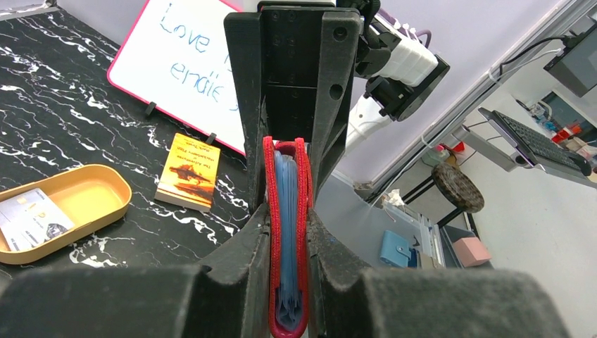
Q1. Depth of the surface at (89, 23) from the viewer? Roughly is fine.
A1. Around 84 centimeters.

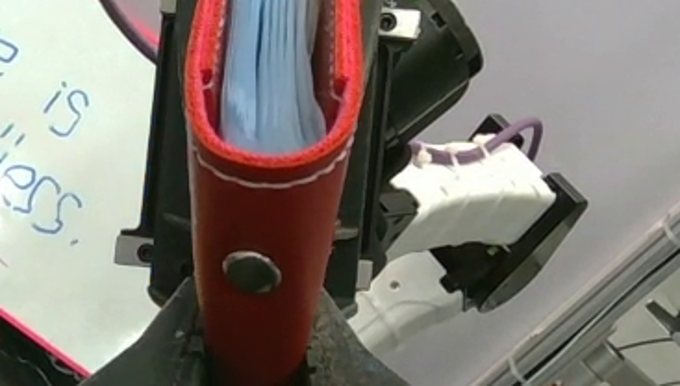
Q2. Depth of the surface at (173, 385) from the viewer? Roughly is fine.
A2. Around 9 centimeters.

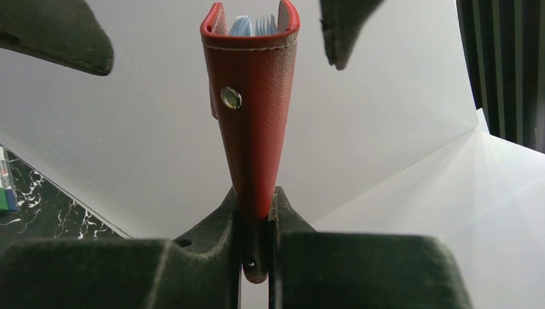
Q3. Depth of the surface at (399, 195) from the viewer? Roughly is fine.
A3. Around 79 centimeters.

